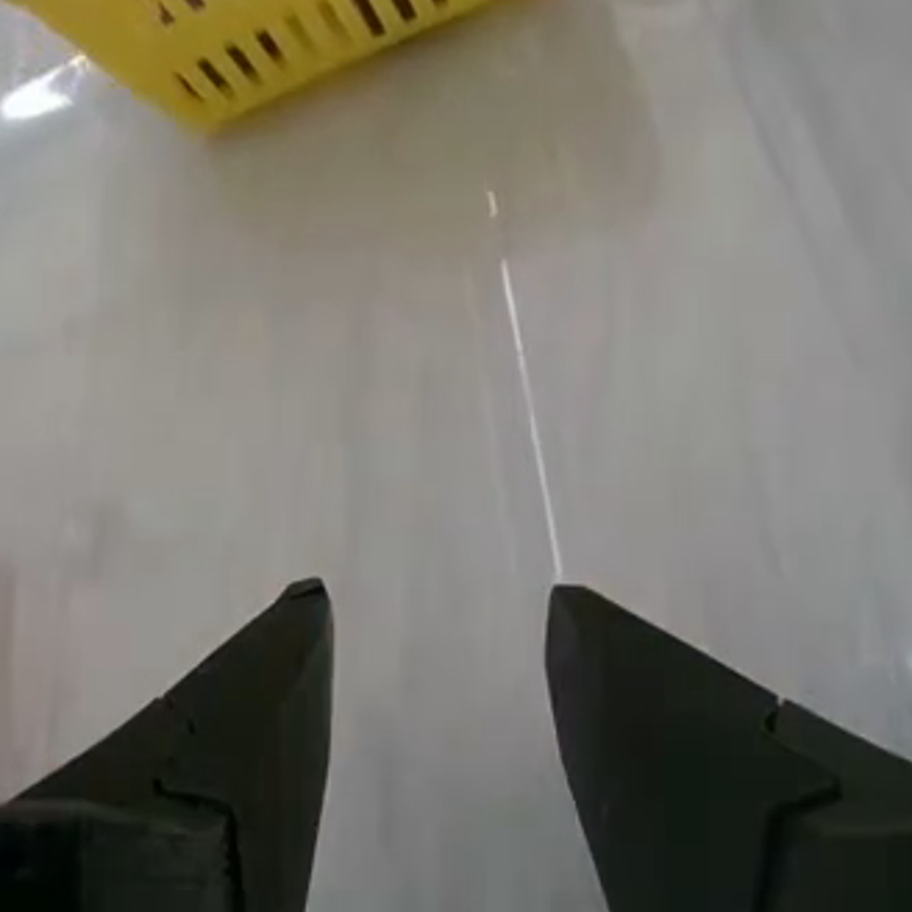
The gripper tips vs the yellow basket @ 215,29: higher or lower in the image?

Lower.

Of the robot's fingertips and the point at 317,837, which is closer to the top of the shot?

The robot's fingertips.

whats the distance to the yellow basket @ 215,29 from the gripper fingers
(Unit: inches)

Approximately 7.0 in.

